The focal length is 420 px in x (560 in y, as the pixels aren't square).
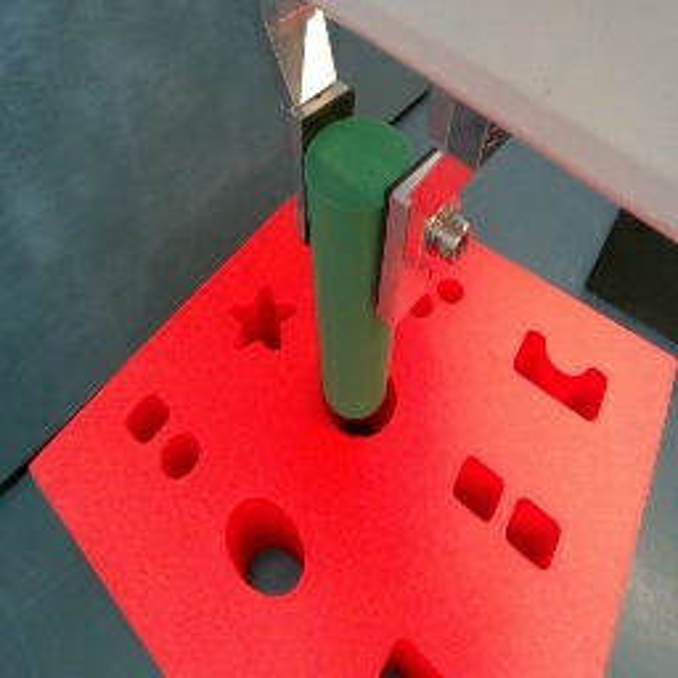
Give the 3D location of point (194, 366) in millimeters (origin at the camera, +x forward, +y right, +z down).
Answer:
(217, -71, 10)

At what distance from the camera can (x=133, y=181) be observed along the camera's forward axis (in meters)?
0.278

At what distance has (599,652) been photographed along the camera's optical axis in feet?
0.491

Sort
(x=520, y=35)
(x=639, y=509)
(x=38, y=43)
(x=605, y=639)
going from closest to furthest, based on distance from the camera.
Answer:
(x=520, y=35), (x=605, y=639), (x=639, y=509), (x=38, y=43)

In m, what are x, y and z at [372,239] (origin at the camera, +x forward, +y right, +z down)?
(0.122, 0.012, -0.023)

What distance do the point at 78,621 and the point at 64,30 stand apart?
0.261 meters

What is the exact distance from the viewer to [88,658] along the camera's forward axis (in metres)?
0.198

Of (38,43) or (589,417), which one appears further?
(38,43)

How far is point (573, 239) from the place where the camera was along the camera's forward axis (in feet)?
1.082

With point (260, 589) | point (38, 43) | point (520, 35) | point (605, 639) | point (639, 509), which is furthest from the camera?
point (38, 43)

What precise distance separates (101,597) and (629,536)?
0.248 m

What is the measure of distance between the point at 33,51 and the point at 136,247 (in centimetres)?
10.2

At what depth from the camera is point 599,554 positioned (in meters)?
0.166

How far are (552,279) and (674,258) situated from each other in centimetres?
7.2

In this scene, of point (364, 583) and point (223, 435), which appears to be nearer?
point (364, 583)

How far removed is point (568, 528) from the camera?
6.75 inches

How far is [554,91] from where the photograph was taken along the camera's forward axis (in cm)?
6.1

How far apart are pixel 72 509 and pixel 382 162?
0.171 meters

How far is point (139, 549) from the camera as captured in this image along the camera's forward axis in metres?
0.172

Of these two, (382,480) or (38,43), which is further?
(38,43)

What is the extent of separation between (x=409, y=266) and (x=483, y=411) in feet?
0.329

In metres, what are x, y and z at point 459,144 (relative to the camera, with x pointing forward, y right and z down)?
(0.099, 0.031, -0.035)

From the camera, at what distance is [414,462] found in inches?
7.40
